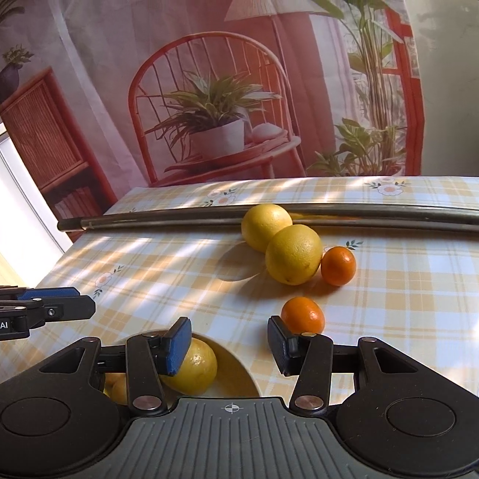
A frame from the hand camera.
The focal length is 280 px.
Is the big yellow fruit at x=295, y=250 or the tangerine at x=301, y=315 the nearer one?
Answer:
The tangerine is nearer the lens.
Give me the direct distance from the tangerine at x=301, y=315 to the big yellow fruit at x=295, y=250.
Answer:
Approximately 0.061 m.
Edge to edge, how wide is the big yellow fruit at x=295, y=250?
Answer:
Close to 0.051 m.
